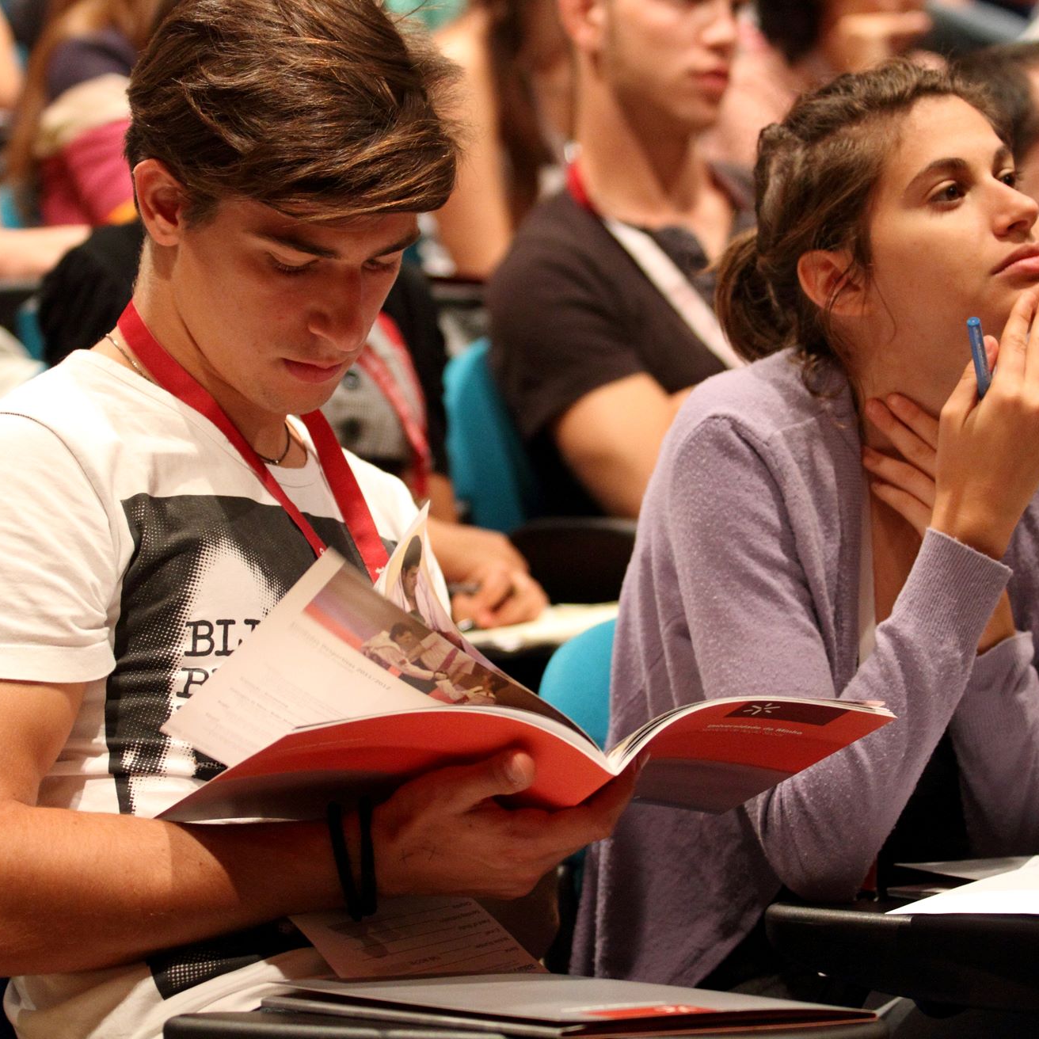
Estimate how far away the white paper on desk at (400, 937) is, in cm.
250.6
